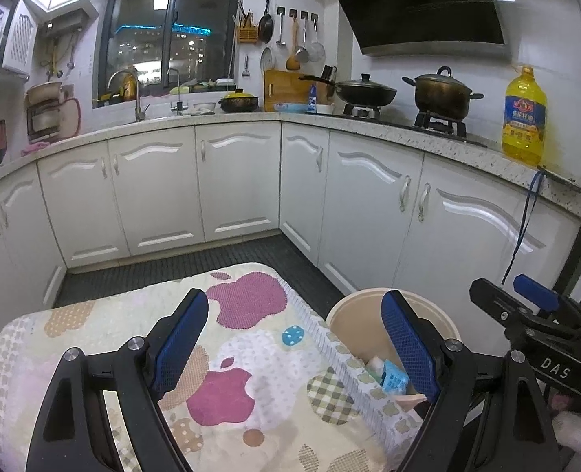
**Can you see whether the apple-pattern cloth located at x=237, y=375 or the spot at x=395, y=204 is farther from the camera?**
The farther one is the spot at x=395, y=204.

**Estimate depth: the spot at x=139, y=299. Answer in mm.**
Around 353 millimeters.

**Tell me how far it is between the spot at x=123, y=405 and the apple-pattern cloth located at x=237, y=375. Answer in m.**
Roughly 0.251 meters in a straight line.

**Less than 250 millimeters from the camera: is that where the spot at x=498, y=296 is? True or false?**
True

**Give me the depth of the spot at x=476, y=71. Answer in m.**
Approximately 0.701 meters.

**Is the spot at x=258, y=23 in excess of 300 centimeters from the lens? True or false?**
False

